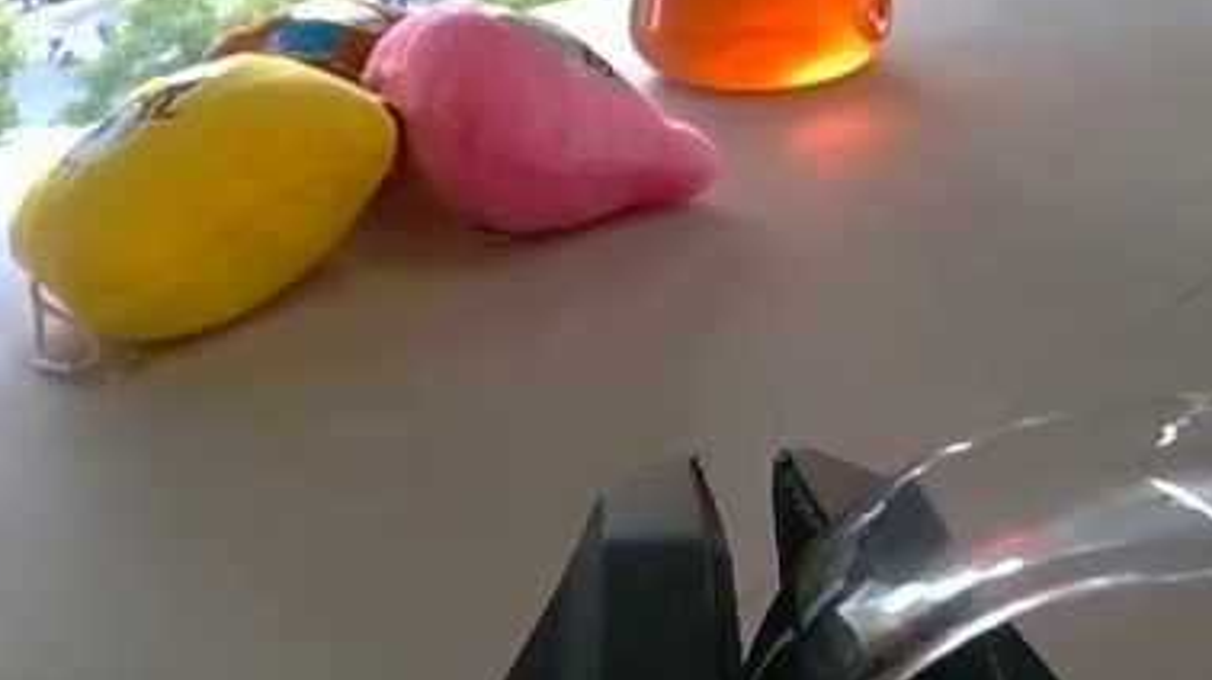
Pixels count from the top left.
- Determine the physical width of the pink toy at x=530, y=136. In millimeters, please. Number only.
= 56
- The pink toy at x=530, y=136, length end to end? In millimeters, please. Number only.
= 79
- For this image, determine the depth of the pink toy at x=530, y=136. In millimeters, please. Number only.
= 342
